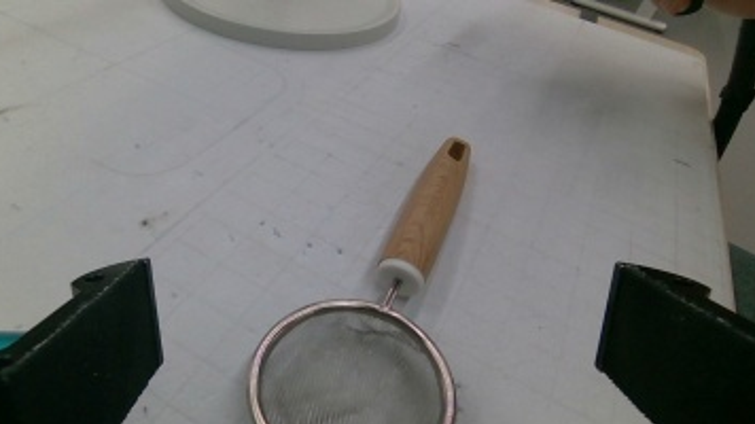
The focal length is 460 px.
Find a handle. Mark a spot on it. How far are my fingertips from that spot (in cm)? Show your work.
Where the fingertips would meet: at (372, 285), depth ≈ 11.4 cm
Handle: at (427, 208), depth ≈ 21.5 cm
Ahead = object depth − fingertip depth = 21.5 − 11.4 = 10.1 cm
Right of the fingertips ≈ 3.4 cm
Down from the fingertips ≈ -2.9 cm
Distance = √(ahead² + right² + down²) = √(10.1² + 3.4² + (-2.9)²) = 11.0 cm
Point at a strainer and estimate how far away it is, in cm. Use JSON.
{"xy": [350, 376], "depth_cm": 17.3}
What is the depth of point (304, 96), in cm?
30.3
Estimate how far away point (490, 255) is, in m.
0.228
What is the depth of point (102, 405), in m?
0.075
